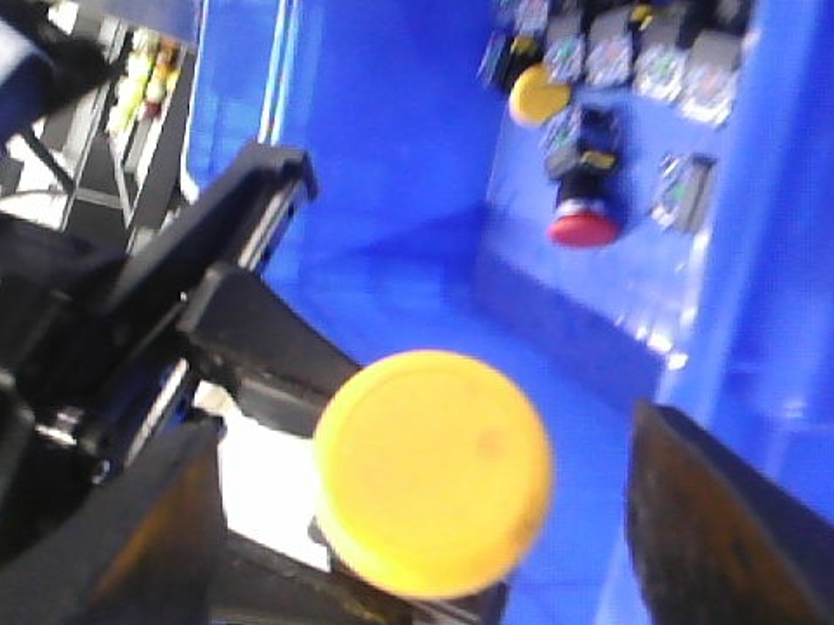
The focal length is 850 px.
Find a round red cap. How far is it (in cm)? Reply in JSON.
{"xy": [582, 230], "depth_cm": 45.5}
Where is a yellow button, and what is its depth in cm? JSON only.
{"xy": [433, 447], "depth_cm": 12.6}
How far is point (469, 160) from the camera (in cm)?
58.6
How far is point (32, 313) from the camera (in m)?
0.180
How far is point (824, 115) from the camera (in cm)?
17.1
